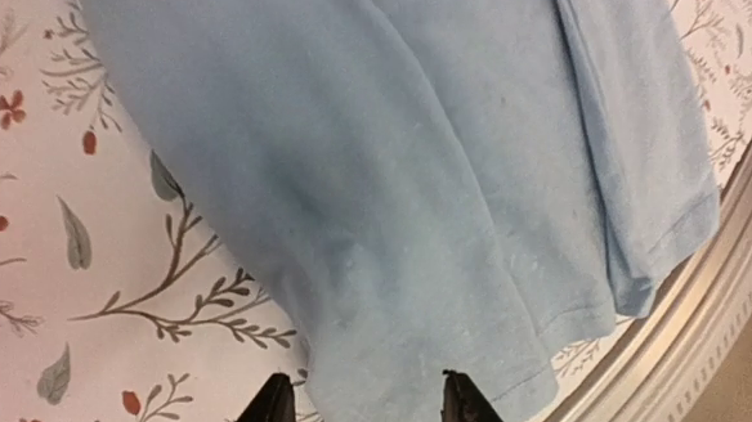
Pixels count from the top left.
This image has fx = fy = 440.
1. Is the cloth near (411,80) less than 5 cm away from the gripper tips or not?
no
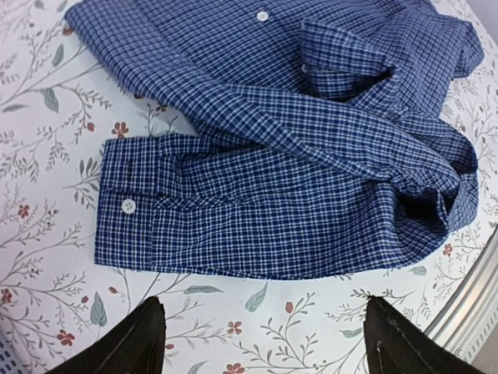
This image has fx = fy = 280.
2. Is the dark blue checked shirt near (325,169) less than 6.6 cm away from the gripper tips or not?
no
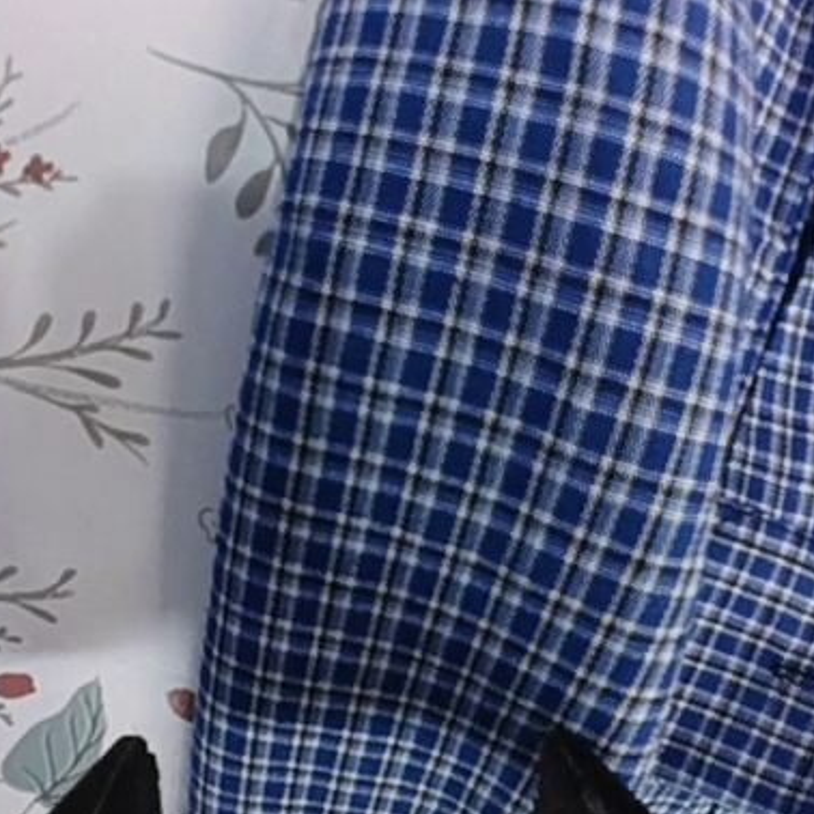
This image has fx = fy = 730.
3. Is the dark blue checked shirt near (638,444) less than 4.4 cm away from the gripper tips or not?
no
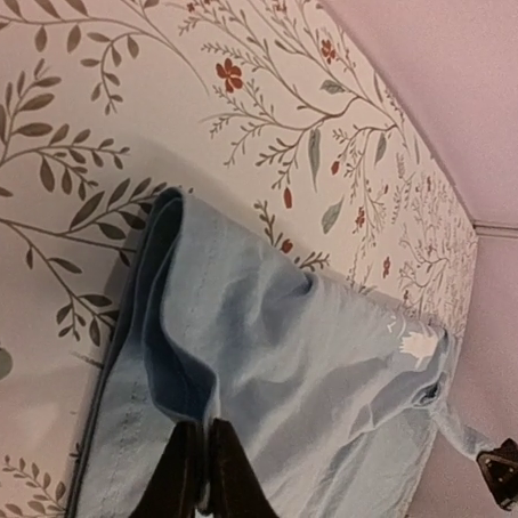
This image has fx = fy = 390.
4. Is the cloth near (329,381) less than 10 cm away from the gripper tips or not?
no
